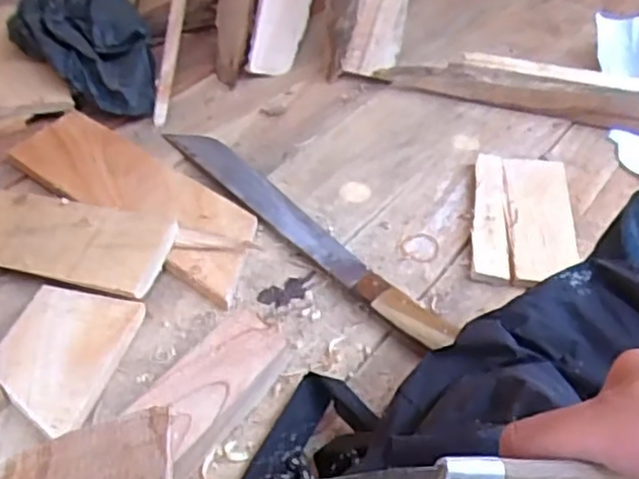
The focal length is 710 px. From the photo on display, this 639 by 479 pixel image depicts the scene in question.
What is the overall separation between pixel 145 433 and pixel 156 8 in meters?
0.939

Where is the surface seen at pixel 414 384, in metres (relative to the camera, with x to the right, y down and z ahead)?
(0.055, 0.083, 0.407)

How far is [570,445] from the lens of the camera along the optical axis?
21.6 cm

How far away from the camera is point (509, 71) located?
84.7cm

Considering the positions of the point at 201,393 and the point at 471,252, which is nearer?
the point at 201,393

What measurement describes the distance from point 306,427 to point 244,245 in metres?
0.188

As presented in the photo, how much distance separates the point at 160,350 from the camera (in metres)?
0.580

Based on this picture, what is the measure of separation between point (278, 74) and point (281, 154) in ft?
0.537

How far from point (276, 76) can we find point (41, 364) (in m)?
0.488

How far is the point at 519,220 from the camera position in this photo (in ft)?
2.290

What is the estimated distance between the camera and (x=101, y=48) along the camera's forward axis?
79.5 centimetres

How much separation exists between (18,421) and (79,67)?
0.410 m

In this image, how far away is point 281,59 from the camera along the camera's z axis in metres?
0.905

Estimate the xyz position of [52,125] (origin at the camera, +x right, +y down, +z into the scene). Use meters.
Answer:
(-0.293, -0.125, 0.773)

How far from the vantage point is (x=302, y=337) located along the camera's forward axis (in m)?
0.601

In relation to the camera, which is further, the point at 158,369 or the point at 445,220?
the point at 445,220

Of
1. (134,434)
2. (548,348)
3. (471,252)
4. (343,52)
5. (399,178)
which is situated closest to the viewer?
(134,434)

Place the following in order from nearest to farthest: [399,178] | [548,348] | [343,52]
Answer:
[548,348] → [399,178] → [343,52]

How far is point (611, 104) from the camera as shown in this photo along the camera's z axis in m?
0.818

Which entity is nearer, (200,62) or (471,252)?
(471,252)

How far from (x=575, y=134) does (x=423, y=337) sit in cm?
39.2

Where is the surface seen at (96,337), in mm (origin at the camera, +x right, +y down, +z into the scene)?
(-180, 80, 571)

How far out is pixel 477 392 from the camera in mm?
365
